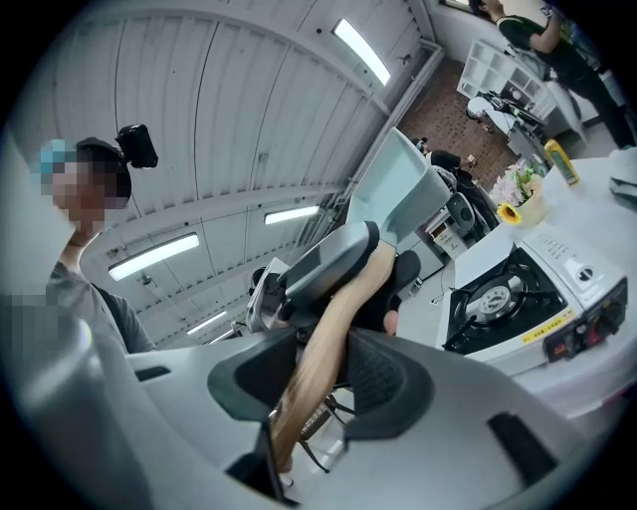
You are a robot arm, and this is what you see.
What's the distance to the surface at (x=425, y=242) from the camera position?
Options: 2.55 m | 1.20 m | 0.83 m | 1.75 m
2.55 m
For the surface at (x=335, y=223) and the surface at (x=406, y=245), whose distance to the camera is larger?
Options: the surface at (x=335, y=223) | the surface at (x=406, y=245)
the surface at (x=335, y=223)
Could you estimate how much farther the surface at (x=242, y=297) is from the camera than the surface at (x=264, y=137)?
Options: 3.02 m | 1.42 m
3.02 m
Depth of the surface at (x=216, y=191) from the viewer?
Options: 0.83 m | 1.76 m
1.76 m
